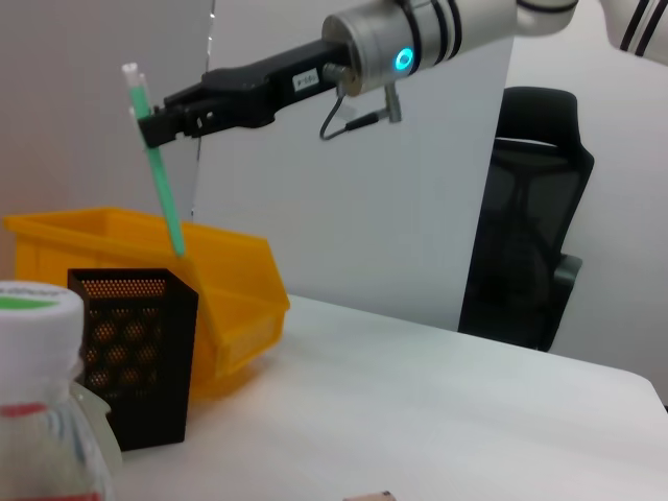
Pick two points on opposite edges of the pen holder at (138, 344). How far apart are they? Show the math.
Actual size ≈ 12.9 cm
Edges: (133, 269), (133, 449)
Apparent size = 449 - 269 = 180 px
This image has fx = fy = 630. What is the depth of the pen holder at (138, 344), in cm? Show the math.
Depth = focal length · actual size / apparent size = 630 · 12.9 / 180 = 45.1 cm
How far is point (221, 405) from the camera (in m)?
0.521
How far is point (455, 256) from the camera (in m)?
0.863
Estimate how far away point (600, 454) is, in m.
0.532
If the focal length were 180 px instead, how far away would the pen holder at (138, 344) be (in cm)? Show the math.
Depth = focal length · actual size / apparent size = 180 · 12.9 / 180 = 12.9 cm
